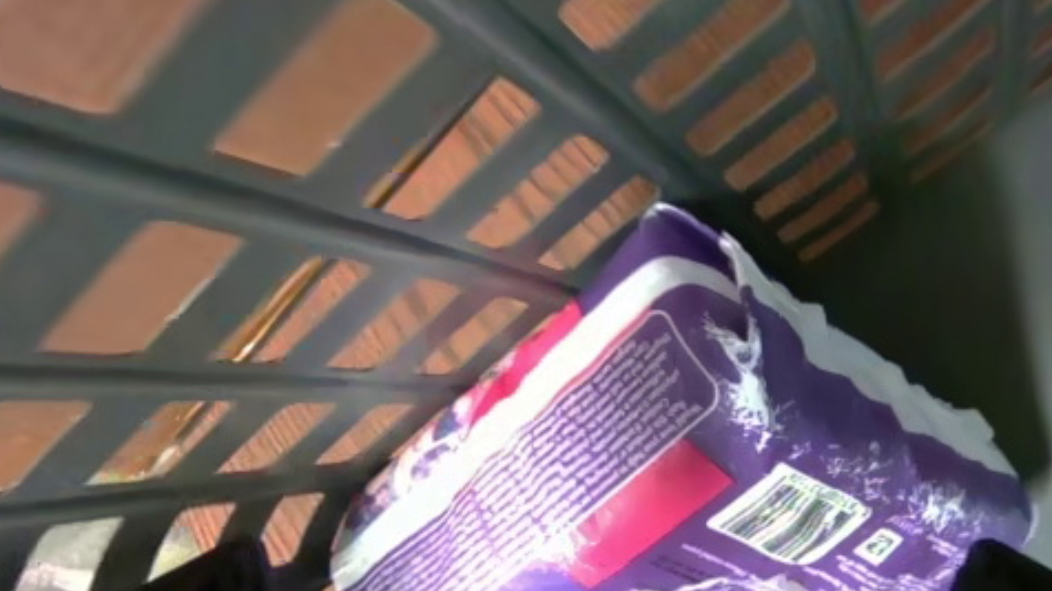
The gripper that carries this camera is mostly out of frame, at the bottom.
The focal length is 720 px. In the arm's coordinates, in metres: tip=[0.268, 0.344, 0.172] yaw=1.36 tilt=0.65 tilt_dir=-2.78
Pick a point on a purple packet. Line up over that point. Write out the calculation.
Purple packet: pixel (650, 501)
Going straight down, the gripper lands at: (692, 522)
Offset right in the image ≈ -0.008 m
Offset up in the image ≈ 0.004 m
Image right, in the arm's axes = (cos(yaw), sin(yaw)) = (cos(1.36), sin(1.36)) = (0.209, 0.978)
Image up, in the arm's axes = (-sin(yaw), cos(yaw)) = (-0.978, 0.209)
Move = offset right × image right + offset up × image up = -0.008 × (0.209, 0.978) + 0.004 × (-0.978, 0.209) = (-0.006, -0.007) m
Target = tip + move = (0.268, 0.344) + (-0.006, -0.007) = (0.262, 0.337) m
Distance to move = √((-0.006)² + (-0.007)²) = 0.009 m
Lined up already (within 0.02 m)? 0.009 < 0.02, so yes
